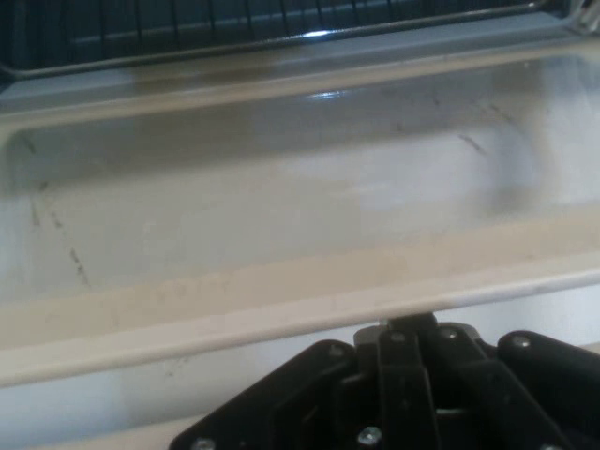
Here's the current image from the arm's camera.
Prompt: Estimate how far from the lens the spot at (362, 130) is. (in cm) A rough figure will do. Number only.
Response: 40

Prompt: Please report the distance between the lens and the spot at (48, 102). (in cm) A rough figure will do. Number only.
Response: 37

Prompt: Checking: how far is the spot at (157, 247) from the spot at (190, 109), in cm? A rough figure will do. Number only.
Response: 10

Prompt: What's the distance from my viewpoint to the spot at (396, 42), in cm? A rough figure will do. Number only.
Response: 38

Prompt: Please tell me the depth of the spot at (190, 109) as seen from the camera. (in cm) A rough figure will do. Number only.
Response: 39

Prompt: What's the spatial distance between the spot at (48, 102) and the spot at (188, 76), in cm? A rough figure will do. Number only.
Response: 9

